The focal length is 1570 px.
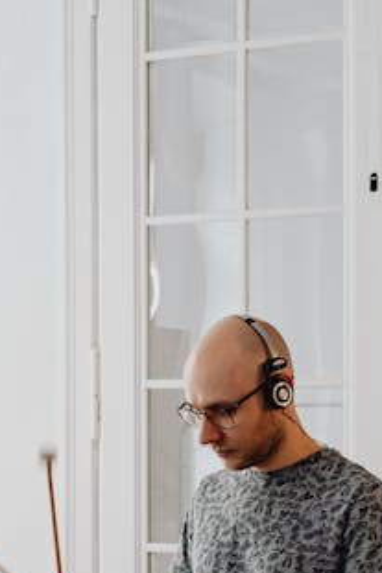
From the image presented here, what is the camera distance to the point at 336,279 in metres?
3.75

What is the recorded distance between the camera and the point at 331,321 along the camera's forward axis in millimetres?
3744

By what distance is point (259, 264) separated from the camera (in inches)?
150

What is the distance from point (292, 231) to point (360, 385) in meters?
0.41

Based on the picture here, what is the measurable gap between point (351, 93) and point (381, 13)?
19 cm

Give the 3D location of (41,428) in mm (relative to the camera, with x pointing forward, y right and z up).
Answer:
(3981, -380, -361)

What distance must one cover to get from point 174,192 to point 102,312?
35 cm

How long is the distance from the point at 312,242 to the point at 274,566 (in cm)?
151

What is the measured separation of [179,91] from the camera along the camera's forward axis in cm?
392

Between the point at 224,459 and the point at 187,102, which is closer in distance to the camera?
the point at 224,459

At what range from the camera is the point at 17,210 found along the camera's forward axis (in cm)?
405

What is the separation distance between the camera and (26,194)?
404cm

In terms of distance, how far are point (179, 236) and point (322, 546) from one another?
65.0 inches

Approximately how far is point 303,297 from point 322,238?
0.48ft

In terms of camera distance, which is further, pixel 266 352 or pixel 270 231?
pixel 270 231

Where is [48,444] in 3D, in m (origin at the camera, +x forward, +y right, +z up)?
(3.97, -0.36, -0.40)

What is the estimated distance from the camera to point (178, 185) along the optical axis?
12.8 feet

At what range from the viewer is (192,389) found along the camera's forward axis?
244 cm

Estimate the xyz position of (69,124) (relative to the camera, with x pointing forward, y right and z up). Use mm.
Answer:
(3977, -307, 409)

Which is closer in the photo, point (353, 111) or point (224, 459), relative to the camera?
point (224, 459)

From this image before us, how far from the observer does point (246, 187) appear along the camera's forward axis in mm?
3833
